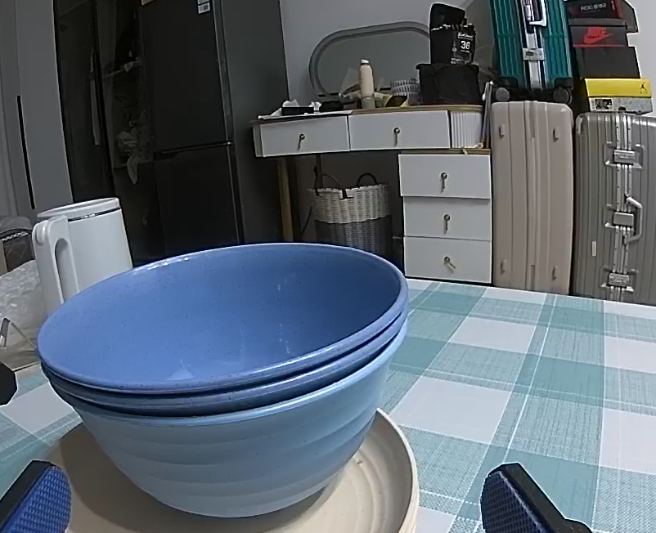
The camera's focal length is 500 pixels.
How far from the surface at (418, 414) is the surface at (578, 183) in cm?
172.9 cm

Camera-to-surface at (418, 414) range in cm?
39.0 cm

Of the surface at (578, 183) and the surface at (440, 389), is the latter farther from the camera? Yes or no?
no

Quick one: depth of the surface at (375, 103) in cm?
215.2 cm

